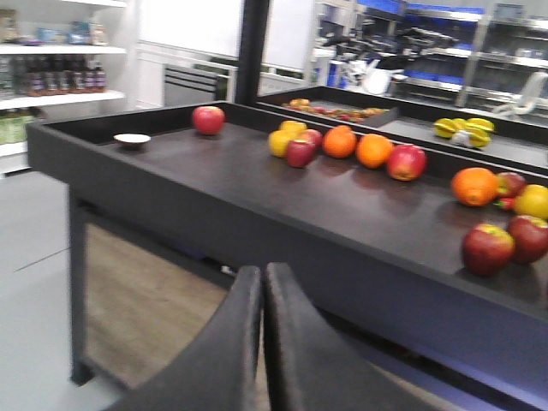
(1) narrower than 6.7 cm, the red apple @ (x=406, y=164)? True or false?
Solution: false
